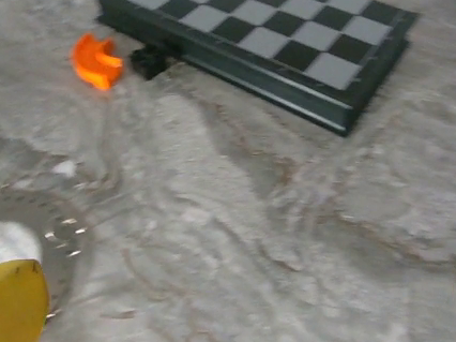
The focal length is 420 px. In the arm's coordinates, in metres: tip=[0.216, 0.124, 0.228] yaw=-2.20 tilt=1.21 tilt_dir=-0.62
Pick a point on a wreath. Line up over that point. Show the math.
Wreath: at (57, 232)
Spot straight below the gripper: below the image
Gap right in the image ≈ -0.163 m
Gap up in the image ≈ 0.132 m
Image right, in the arm's axes = (cos(yaw), sin(yaw)) = (cos(-2.20), sin(-2.20)) = (-0.589, -0.808)
Image up, in the arm's axes = (-sin(yaw), cos(yaw)) = (0.808, -0.589)
Move = gap right × image right + gap up × image up = -0.163 × (-0.589, -0.808) + 0.132 × (0.808, -0.589) = (0.203, 0.054) m
Goal = tip + move = (0.216, 0.124) + (0.203, 0.054) = (0.419, 0.178) m
Distance to move = √(0.203² + 0.054²) = 0.210 m
Already lined up (within 0.02 m)? 0.210 ≥ 0.02, so no
